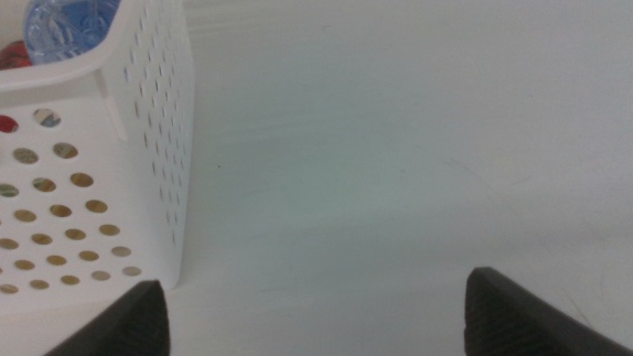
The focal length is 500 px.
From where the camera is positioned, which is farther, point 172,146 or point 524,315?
point 172,146

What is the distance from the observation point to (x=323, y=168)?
1.110 ft

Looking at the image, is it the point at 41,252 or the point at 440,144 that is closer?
the point at 41,252

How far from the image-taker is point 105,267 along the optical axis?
0.249m

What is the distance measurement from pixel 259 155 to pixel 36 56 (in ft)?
0.491

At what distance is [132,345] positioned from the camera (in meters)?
0.095

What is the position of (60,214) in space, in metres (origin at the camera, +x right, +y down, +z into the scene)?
(-0.114, 0.016, 0.221)

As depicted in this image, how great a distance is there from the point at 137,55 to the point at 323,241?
0.140 metres

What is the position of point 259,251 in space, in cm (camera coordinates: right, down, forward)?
(-3.2, 4.2, 28.4)

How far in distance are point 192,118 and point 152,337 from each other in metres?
0.307

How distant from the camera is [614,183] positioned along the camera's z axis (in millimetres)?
302

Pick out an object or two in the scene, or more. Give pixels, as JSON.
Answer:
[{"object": "cola can", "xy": [9, 56]}]

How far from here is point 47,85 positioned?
0.172 m

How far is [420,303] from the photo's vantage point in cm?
24.8

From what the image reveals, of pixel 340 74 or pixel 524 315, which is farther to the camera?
pixel 340 74

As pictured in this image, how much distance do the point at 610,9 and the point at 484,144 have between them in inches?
10.02

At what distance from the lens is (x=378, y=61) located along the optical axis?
1.462 feet

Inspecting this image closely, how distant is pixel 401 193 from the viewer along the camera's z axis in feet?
1.023
